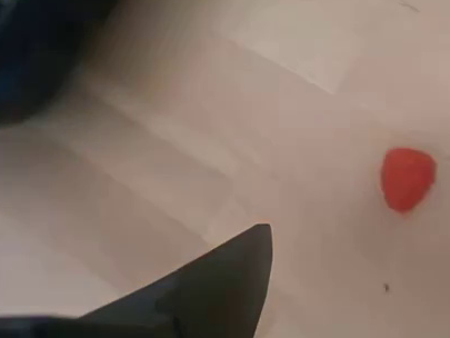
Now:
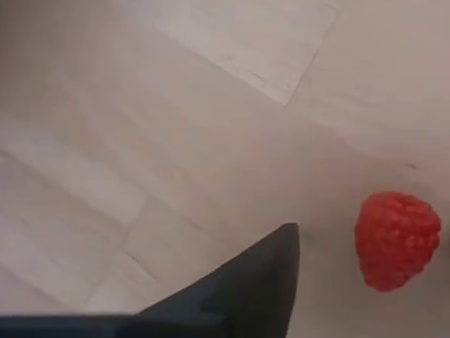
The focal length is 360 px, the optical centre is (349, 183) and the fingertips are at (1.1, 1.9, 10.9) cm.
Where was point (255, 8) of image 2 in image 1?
[311, 32]
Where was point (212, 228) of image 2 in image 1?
[284, 175]
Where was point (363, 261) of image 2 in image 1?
[385, 190]
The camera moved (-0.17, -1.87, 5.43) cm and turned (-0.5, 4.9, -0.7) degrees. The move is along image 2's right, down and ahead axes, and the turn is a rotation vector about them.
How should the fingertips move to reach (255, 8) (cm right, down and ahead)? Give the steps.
Same point in image 1: (311, 32)
Lens distortion: small
Corrected for the turn = (311, 32) rotated by (0.5, -4.9, 0.7) degrees = (281, 26)
Parallax in x = 281 - 255 = 26 px
Pixels from centre = 281 - 349 = -68 px
Depth = (focal length · move right - pixels from centre · move ahead) / parallax = (360 · (-0.17) - (-68) · 5.43) / 26 = (-61.2 - (-369.24)) / 26 = 308.04 / 26 = 11.8 cm
Right of the camera = (x - centre x) · depth / focal length = (255 - 349) · 11.8 / 360 = -3.1 cm
Down from the camera = (y - centre y) · depth / focal length = (8 - 183) · 11.8 / 360 = -5.7 cm
From the fingertips = (right, down, depth) - fingertips = (-3.1, -5.7, 11.8) - (1.1, 1.9, 10.9) = (-4.2, -7.6, 0.9) cm
Between the fingers? no
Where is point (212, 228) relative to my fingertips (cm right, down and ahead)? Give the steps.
Same point in image 1: (284, 175)
Lens distortion: small
Corrected for the turn = (284, 175) rotated by (0.5, -4.9, 0.7) degrees = (252, 171)
Parallax in y = 171 - 228 = -57 px
Pixels from centre = 171 - 183 = -12 px
Depth = (focal length · move down - pixels from centre · move ahead) / parallax = (360 · (-1.87) - (-12) · 5.43) / (-57) = (-673.2 - (-65.16)) / (-57) = -608.04 / (-57) = 10.7 cm
Right of the camera = (x - centre x) · depth / focal length = (212 - 349) · 10.7 / 360 = -4.1 cm
Down from the camera = (y - centre y) · depth / focal length = (228 - 183) · 10.7 / 360 = 1.3 cm
From the fingertips = (right, down, depth) - fingertips = (-4.1, 1.3, 10.7) - (1.1, 1.9, 10.9) = (-5.2, -0.6, -0.2) cm
Between the fingers? no
